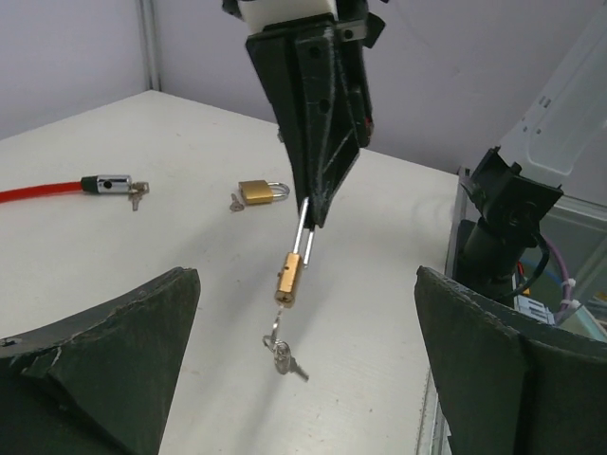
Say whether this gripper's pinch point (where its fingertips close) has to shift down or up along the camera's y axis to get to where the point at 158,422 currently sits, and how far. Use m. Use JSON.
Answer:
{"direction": "down", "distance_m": 0.041}

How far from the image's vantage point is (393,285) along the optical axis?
1.423 feet

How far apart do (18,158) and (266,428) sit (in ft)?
1.782

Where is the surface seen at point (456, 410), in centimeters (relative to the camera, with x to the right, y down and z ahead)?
(4.4, 5.2, 10.6)

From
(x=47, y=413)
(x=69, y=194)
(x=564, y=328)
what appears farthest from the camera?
(x=69, y=194)

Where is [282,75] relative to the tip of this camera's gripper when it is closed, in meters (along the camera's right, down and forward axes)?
(-0.014, -0.114, 0.079)

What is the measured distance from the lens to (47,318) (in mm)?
342

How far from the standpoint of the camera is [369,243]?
1.616ft

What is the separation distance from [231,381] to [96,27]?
73.5 cm

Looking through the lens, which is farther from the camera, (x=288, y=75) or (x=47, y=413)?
(x=288, y=75)

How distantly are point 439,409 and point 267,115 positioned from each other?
676 millimetres

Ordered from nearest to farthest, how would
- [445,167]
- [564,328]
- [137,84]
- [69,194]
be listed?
1. [564,328]
2. [69,194]
3. [445,167]
4. [137,84]

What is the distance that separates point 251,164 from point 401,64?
12.97 inches

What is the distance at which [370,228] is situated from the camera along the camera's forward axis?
1.701 feet

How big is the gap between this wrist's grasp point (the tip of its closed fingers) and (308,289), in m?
0.266

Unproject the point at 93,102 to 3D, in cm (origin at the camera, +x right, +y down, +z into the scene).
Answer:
(-43.0, -26.2, 75.2)

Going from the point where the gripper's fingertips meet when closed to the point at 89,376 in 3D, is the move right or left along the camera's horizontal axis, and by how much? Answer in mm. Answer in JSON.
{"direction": "left", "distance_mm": 45}

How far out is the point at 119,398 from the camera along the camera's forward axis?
0.296 feet

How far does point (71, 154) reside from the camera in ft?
1.907

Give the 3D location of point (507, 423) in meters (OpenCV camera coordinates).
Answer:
(0.044, 0.041, 0.079)

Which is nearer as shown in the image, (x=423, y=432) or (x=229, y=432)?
(x=229, y=432)

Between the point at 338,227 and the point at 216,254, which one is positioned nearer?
the point at 216,254

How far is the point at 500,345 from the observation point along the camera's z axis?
0.082 metres

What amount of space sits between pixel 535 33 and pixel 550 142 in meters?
0.339

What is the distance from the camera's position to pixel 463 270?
18.07 inches

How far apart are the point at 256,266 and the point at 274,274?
24mm

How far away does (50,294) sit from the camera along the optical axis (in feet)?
1.194
